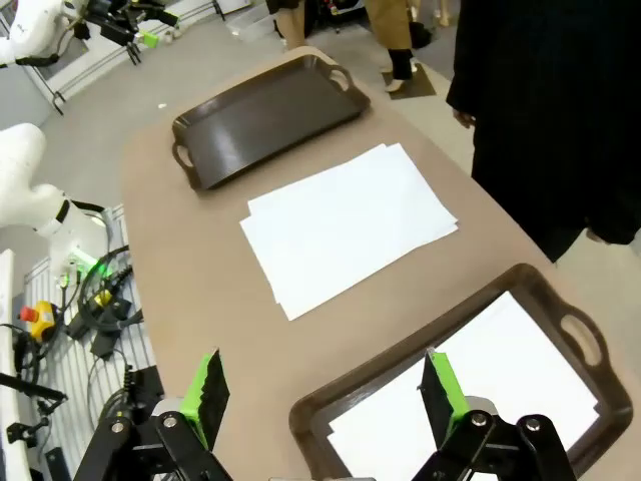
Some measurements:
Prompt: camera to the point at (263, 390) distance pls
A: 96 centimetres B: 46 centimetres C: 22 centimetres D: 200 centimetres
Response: B

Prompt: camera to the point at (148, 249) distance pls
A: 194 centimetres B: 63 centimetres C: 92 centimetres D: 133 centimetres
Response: B

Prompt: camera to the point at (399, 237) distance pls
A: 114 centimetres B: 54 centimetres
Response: B

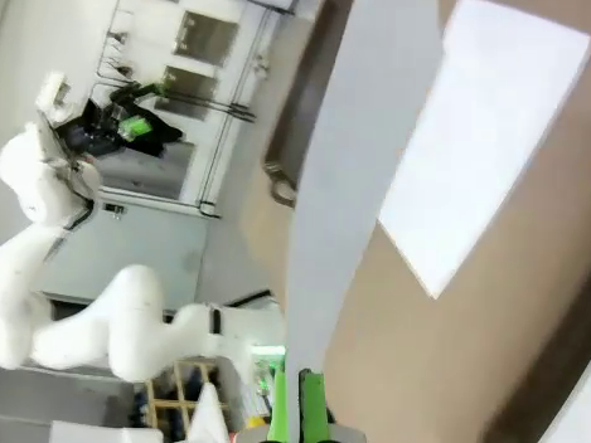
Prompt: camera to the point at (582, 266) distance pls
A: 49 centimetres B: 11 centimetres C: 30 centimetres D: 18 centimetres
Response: C

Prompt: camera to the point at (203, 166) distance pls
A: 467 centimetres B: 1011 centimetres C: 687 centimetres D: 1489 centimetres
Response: A

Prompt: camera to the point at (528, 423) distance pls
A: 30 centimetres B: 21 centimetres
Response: A

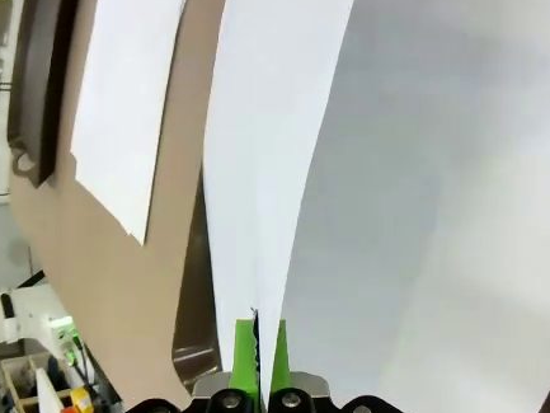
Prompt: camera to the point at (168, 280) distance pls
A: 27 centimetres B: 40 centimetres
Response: B

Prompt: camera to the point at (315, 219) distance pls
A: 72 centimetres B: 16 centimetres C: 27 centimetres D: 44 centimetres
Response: C

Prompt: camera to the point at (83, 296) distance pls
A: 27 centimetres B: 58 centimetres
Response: B

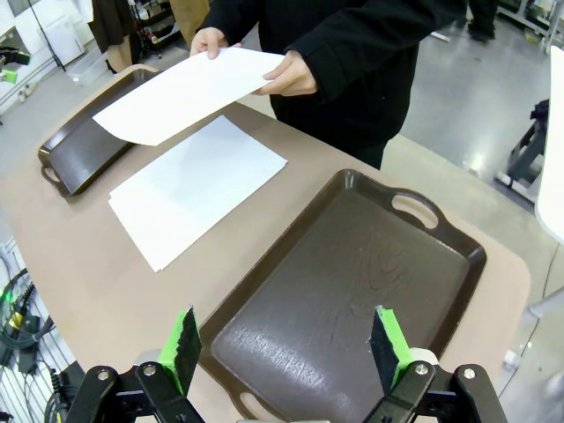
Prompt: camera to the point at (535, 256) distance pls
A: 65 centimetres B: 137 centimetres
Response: B

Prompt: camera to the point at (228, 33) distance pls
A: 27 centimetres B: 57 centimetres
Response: B

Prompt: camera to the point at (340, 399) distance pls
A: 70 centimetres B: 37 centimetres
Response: B

